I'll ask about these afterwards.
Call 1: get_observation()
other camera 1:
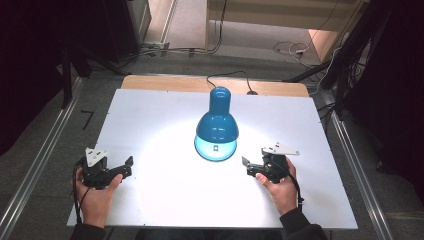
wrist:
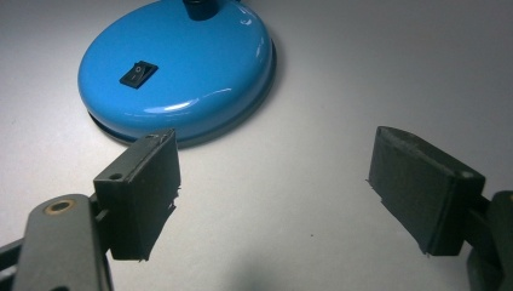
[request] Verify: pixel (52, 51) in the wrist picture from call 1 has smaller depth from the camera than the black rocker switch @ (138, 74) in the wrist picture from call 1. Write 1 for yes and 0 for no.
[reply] 0
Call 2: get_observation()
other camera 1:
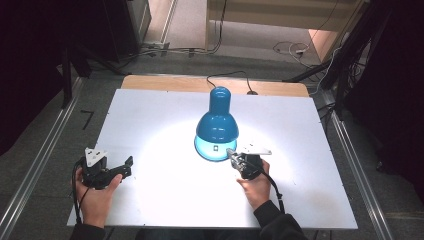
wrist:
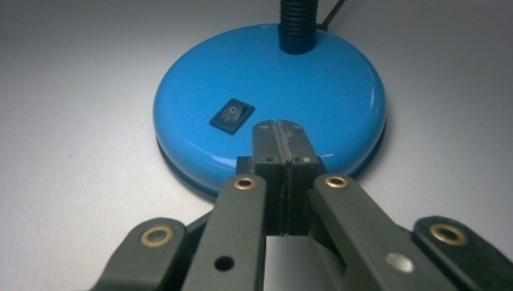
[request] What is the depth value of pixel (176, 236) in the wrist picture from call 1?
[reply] 13.4 centimeters
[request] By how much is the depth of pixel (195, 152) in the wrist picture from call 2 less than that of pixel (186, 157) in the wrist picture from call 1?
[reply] 3.1 centimeters
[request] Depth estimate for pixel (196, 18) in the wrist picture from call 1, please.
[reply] 19.2 centimeters
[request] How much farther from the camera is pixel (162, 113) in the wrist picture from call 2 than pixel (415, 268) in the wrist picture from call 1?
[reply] 2.9 centimeters
